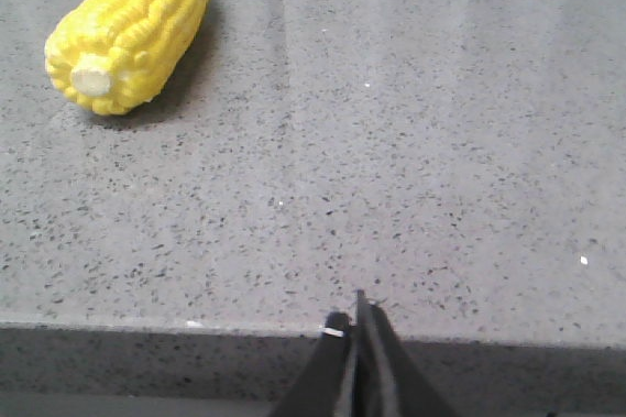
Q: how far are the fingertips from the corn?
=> 180 mm
